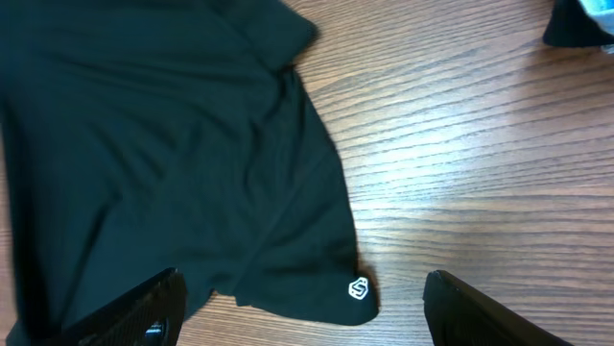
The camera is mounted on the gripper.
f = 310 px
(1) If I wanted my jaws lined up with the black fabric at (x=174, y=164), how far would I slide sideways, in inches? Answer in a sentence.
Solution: To be in line with the black fabric at (x=174, y=164), the fingertips should slide 6.1 inches to the left.
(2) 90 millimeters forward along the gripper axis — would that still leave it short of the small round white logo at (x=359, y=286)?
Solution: Yes
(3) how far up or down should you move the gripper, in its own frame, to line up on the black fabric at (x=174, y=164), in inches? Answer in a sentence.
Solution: The up/down offset of the black fabric at (x=174, y=164) from the tool axis, in the tool frame, is 2.9 inches down.
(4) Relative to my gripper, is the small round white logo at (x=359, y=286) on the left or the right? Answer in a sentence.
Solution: The small round white logo at (x=359, y=286) lies to the gripper's right.
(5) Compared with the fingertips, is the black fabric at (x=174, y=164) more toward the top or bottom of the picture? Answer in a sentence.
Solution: The black fabric at (x=174, y=164) is nearer the top of the picture than the fingertips.
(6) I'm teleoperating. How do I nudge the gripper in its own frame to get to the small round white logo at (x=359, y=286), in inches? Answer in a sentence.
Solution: Using the gripper's own axes, the move from the fingertips to the small round white logo at (x=359, y=286) is 1.9 inches to the right, 5.4 inches down and 5.5 inches forward.
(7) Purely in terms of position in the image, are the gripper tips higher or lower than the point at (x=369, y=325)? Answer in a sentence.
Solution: In the image, the gripper tips appear higher than the point at (x=369, y=325).
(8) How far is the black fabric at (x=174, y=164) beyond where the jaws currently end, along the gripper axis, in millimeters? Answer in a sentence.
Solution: The approach depth from the fingertips to the black fabric at (x=174, y=164) is about 263 millimeters.
